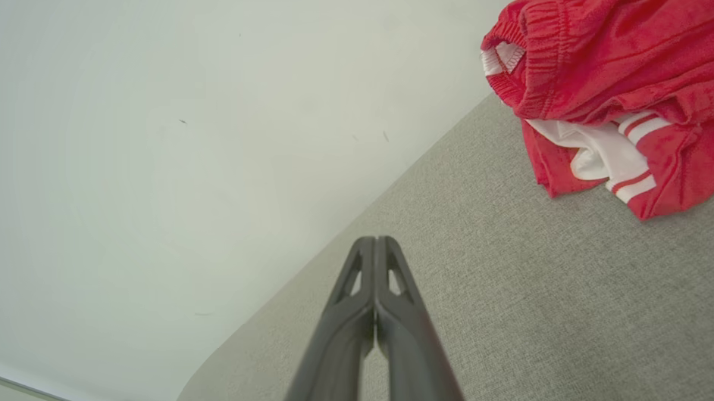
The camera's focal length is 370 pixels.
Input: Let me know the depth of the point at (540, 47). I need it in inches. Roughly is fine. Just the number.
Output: 7
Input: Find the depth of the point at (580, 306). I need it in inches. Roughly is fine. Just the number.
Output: 7
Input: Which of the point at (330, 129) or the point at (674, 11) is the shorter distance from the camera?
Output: point at (674, 11)
